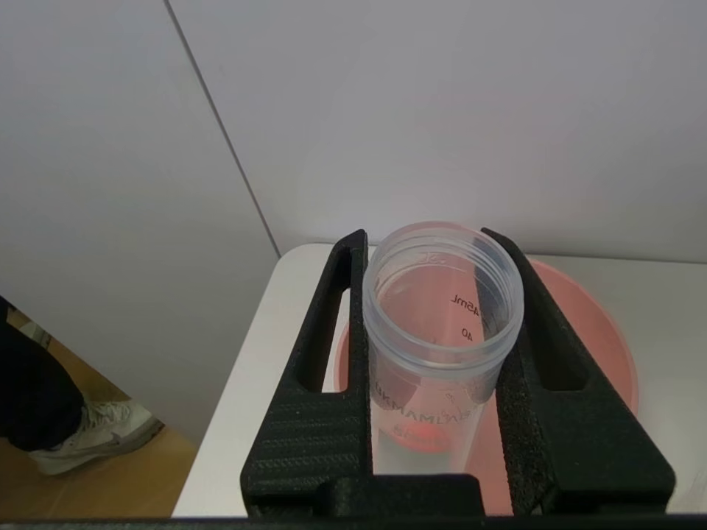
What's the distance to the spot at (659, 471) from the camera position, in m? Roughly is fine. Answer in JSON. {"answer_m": 0.06}
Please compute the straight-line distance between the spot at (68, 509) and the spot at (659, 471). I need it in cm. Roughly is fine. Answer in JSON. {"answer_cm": 133}
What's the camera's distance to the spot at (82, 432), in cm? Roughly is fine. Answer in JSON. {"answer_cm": 115}
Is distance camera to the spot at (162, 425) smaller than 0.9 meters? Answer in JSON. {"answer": false}
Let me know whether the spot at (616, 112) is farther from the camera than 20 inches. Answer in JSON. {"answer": false}
